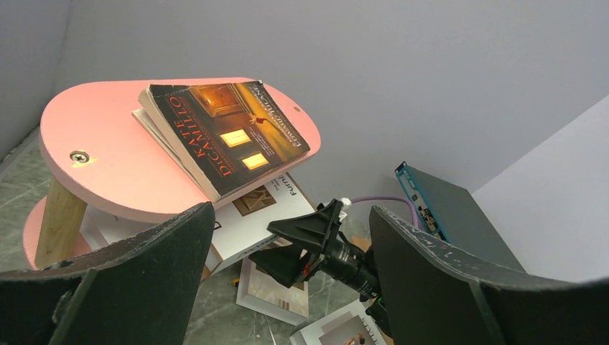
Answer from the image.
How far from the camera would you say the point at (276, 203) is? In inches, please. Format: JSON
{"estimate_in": 18.8}
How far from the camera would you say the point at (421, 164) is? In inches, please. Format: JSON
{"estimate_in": 37.5}
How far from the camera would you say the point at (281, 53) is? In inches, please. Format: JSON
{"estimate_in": 27.4}
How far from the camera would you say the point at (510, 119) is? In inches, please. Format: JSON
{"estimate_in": 33.8}
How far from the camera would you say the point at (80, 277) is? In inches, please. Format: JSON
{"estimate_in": 2.5}
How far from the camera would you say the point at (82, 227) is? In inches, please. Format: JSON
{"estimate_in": 14.4}
